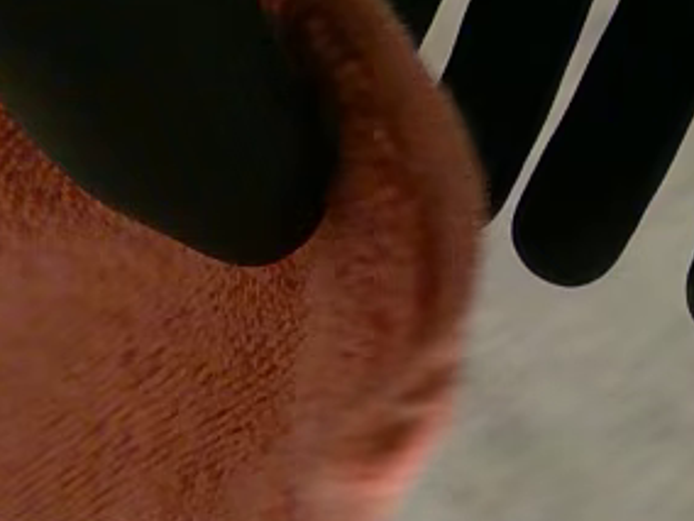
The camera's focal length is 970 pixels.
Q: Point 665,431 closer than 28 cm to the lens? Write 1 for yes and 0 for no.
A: 0
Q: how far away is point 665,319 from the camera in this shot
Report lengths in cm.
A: approximately 64.0 cm
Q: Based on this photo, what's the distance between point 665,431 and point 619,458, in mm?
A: approximately 38 mm
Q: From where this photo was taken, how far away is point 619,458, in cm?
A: approximately 65.7 cm
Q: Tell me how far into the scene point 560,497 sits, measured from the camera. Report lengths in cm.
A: approximately 67.3 cm
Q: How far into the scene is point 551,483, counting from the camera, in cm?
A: approximately 67.5 cm
